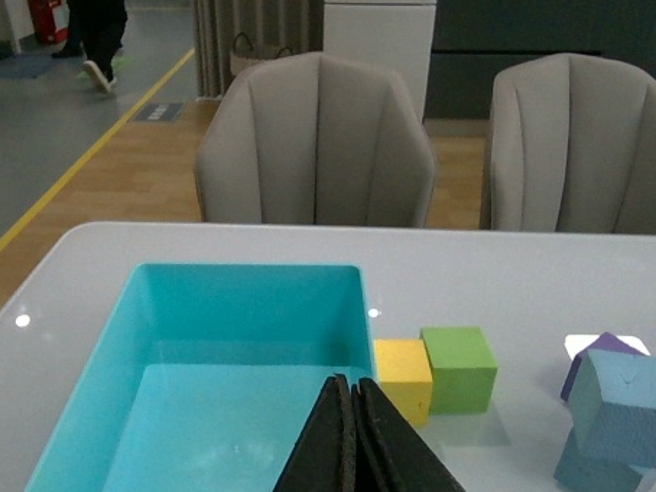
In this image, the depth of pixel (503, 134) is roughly 38.9 inches.
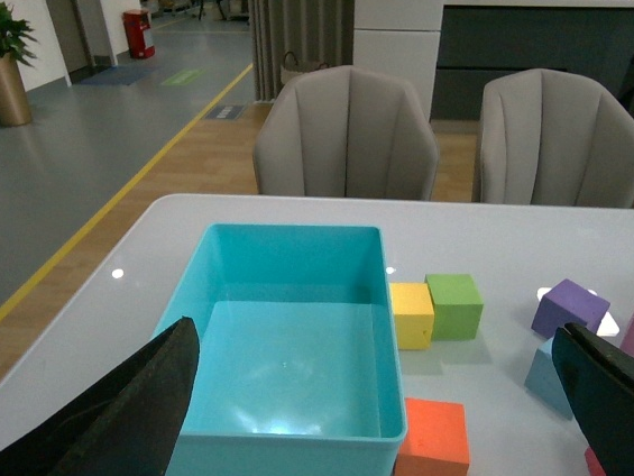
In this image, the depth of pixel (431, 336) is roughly 22.2 inches.
